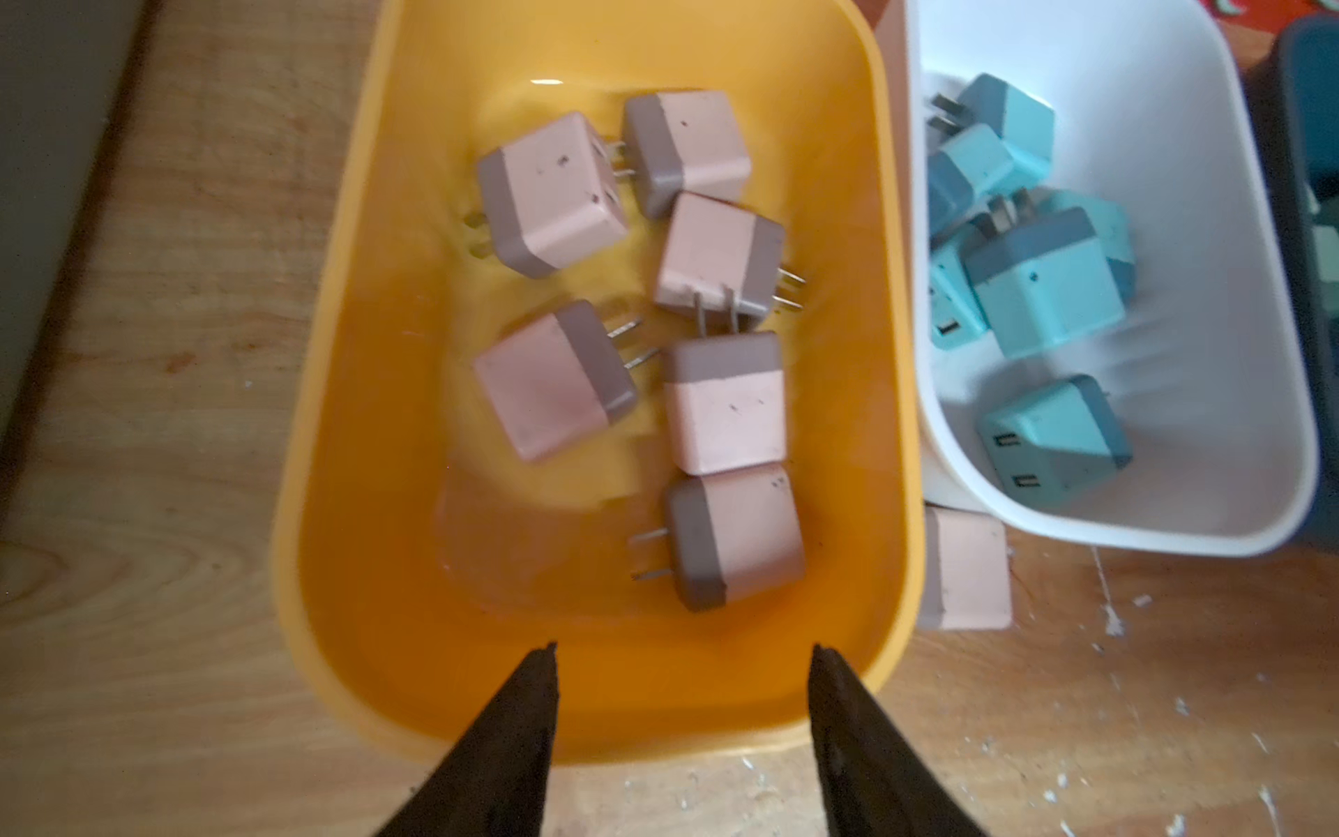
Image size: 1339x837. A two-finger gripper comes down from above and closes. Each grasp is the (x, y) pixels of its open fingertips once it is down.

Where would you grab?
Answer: [[540, 310], [575, 488]]

